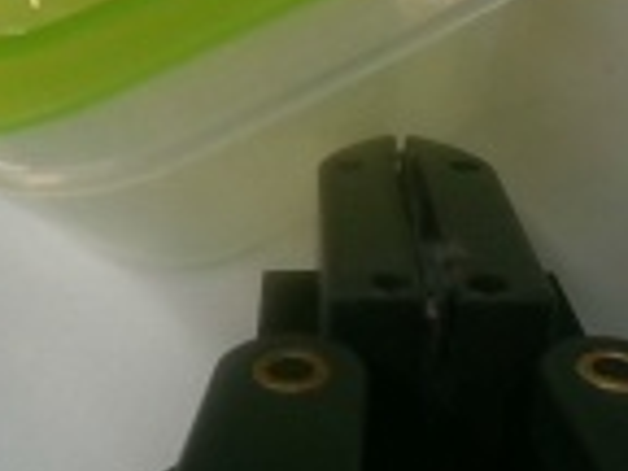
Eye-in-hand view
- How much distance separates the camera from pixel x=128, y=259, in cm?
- ~12.4 centimeters
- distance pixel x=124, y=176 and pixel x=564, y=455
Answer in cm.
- ~6.8 centimeters
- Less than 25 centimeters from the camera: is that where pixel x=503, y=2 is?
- Yes
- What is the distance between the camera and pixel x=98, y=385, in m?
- ~0.118 meters
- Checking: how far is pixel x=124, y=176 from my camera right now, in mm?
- ~116 millimeters
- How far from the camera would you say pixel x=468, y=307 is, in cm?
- ~7.6 centimeters
